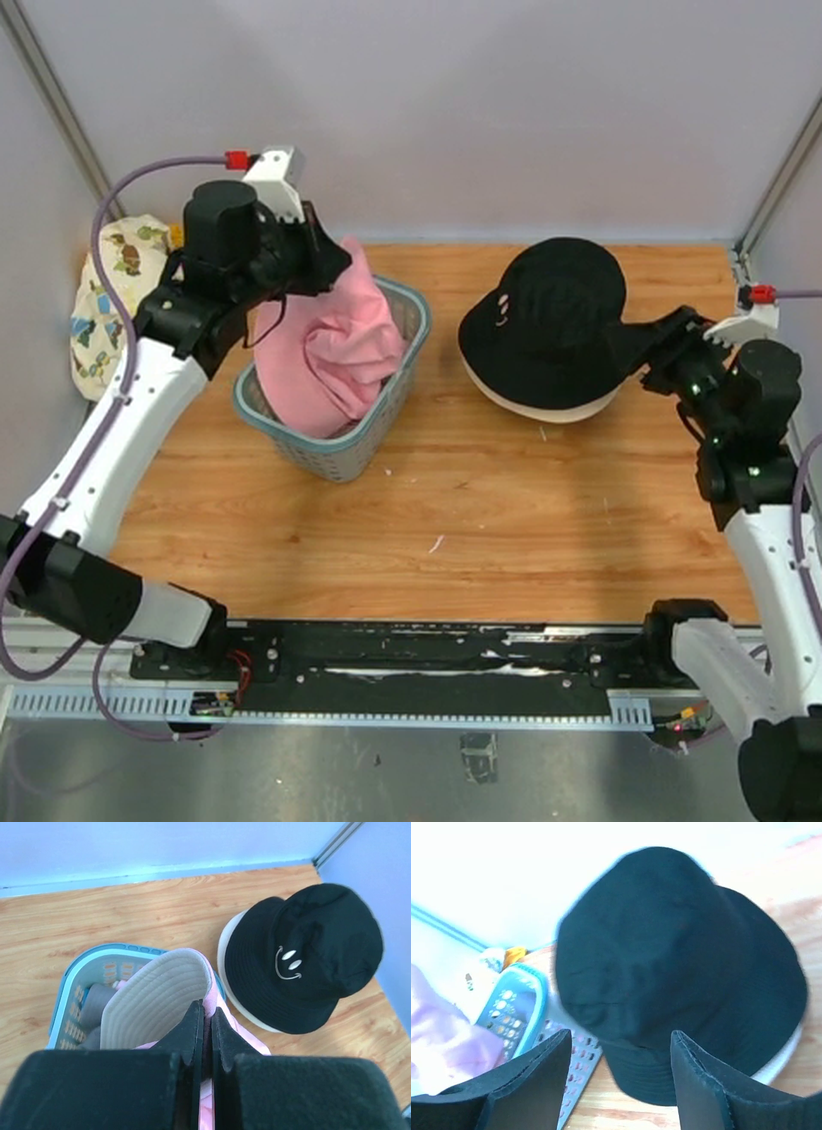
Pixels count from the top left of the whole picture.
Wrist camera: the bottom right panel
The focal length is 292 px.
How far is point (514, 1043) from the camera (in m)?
0.56
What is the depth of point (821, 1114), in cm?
3.8
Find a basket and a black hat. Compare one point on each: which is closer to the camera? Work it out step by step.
Basket: pixel (518, 1010), depth ~ 55.7 cm
Black hat: pixel (680, 965), depth ~ 20.3 cm
Comparison: 20.3 < 55.7
Closer to the camera: black hat
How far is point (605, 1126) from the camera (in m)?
0.47
